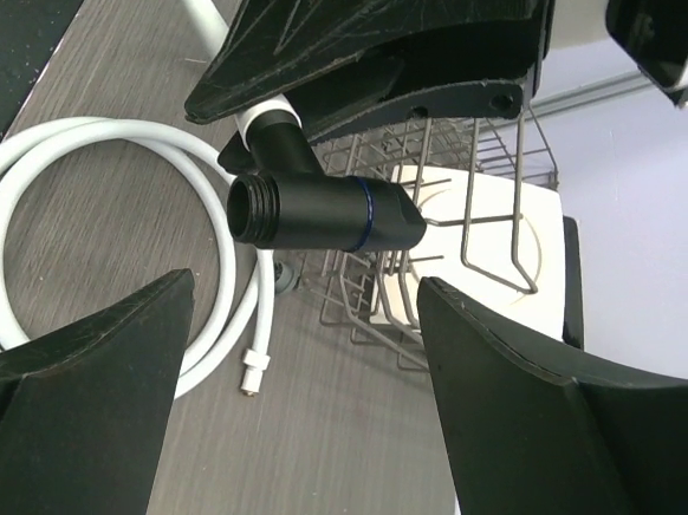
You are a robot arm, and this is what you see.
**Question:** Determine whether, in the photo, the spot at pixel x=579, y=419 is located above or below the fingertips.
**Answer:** below

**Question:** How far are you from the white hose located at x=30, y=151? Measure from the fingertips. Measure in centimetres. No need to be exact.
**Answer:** 24

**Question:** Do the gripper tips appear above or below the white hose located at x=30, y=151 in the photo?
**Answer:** below

